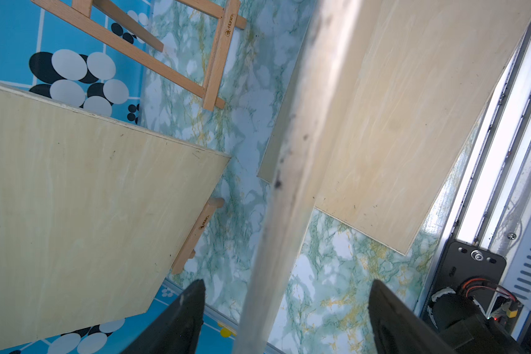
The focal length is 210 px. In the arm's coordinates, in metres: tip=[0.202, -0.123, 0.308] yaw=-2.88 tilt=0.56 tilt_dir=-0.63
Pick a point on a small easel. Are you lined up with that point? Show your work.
Small easel: at (75, 14)
Where the gripper would land: (343, 197)
Error right in the picture ≈ -0.325 m
Error up in the picture ≈ 0.241 m
Picture right, in the arm's axes = (cos(yaw), sin(yaw)) = (cos(-2.88), sin(-2.88)) = (-0.966, -0.259)
Picture up, in the arm's axes = (-sin(yaw), cos(yaw)) = (0.259, -0.966)
Move = error right × picture right + error up × picture up = -0.325 × (-0.966, -0.259) + 0.241 × (0.259, -0.966) = (0.376, -0.149) m
Target = tip + move = (0.202, -0.123) + (0.376, -0.149) = (0.578, -0.272) m
Length of the move = √(0.376² + (-0.149)²) = 0.404 m
Lined up (within 0.02 m)? 0.404 ≥ 0.02, so no
